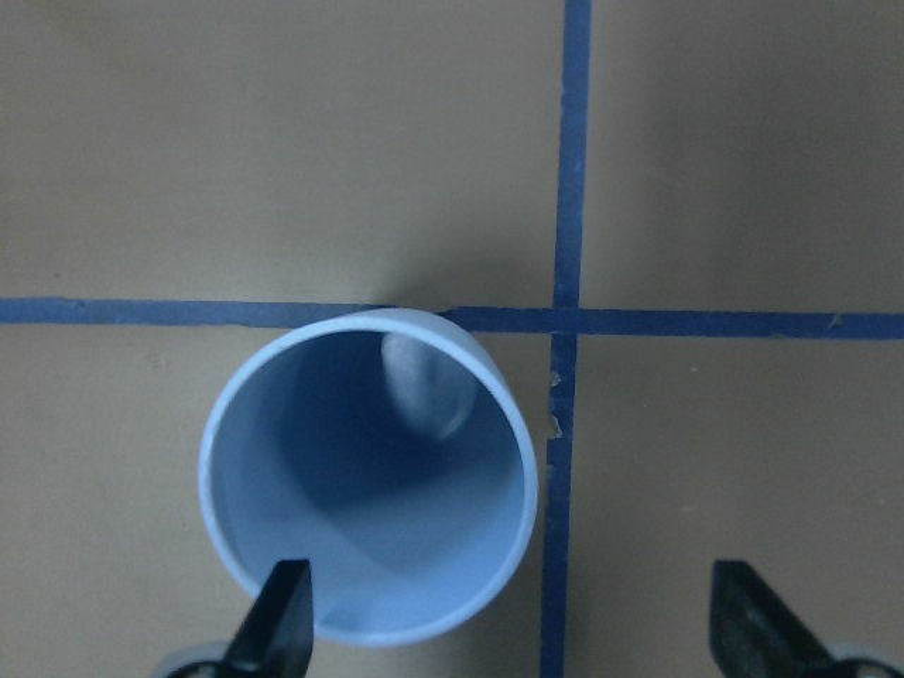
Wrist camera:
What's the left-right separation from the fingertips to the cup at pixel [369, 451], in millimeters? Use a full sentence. Measured left/right from the fingertips, the cup at pixel [369, 451] sits 46 millimeters to the left.
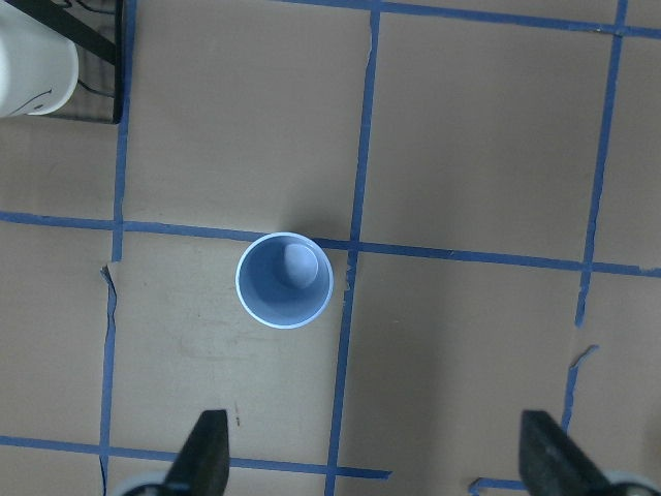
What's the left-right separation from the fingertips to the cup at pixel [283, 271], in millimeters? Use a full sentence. Measured left/right from the fingertips, the cup at pixel [283, 271] sits 66 millimeters to the left.
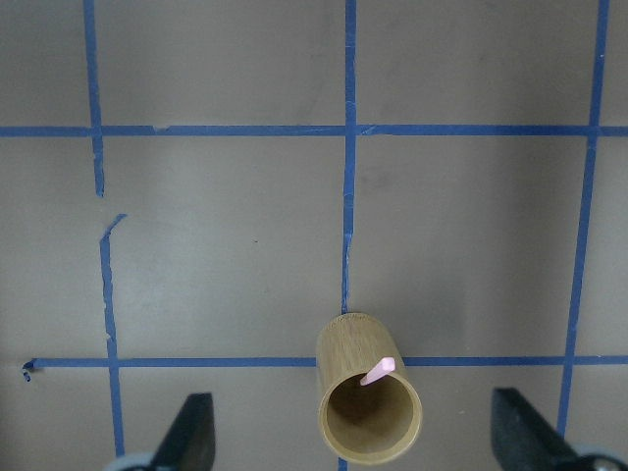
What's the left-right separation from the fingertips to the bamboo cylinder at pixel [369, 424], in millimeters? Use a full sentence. Measured left/right from the fingertips, the bamboo cylinder at pixel [369, 424] sits 34 millimeters to the right.
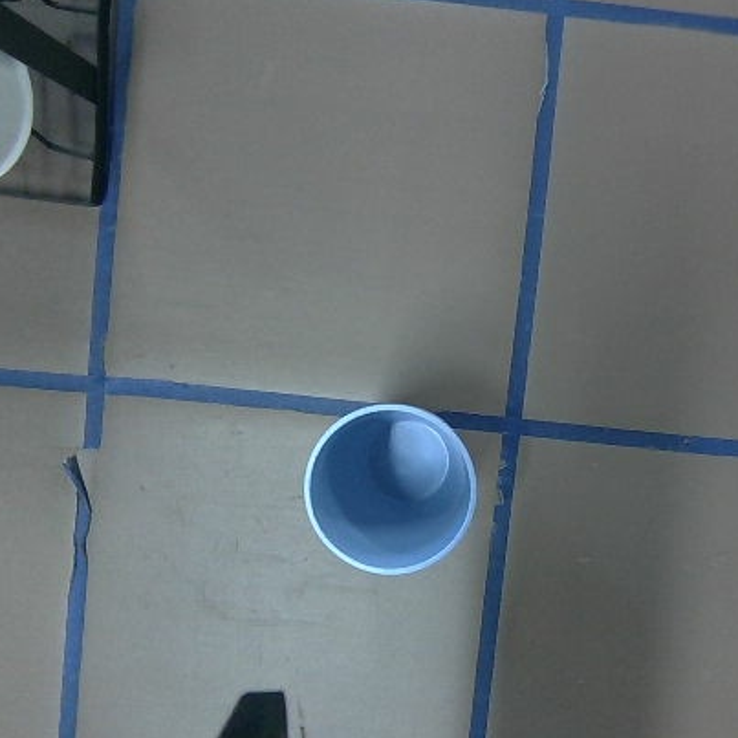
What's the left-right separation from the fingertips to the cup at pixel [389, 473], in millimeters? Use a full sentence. Measured left/right from the fingertips, the cup at pixel [389, 473] sits 64 millimeters to the left.
